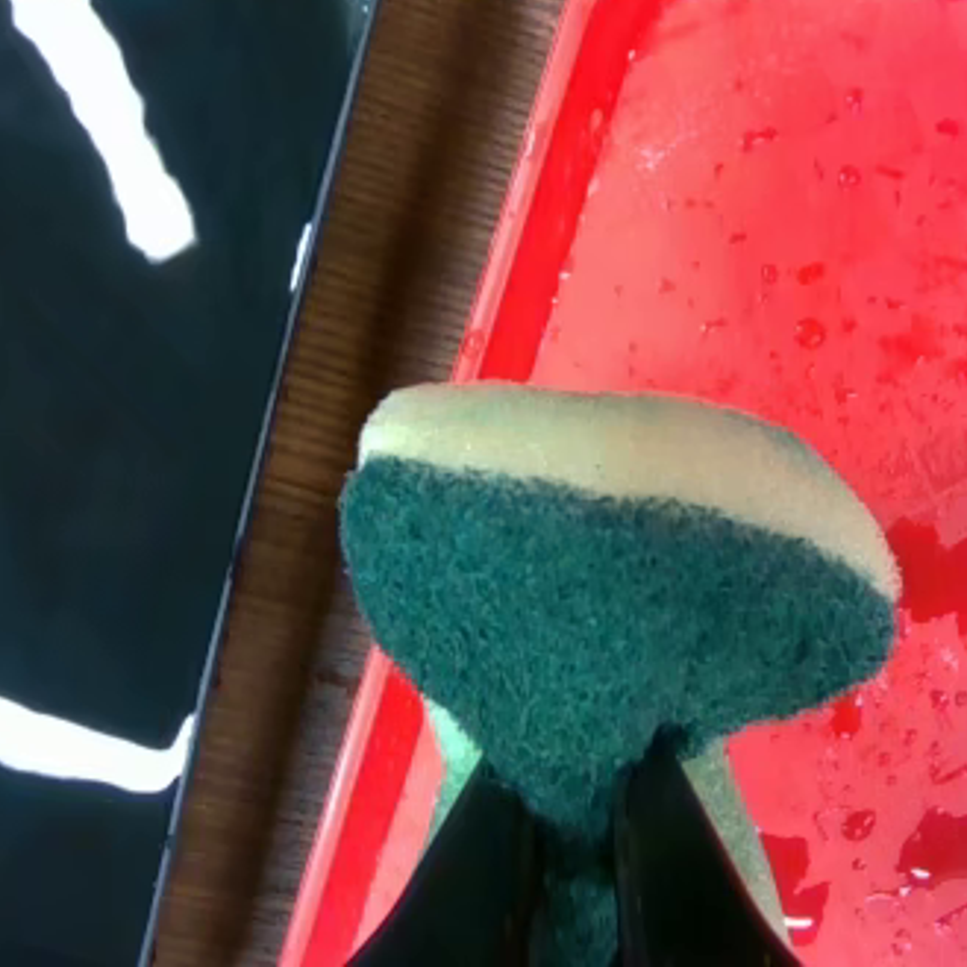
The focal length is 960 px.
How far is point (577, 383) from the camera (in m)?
0.180
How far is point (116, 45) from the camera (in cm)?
16.2
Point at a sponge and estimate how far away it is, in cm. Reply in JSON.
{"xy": [624, 565], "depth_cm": 8.2}
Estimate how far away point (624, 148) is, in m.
0.172
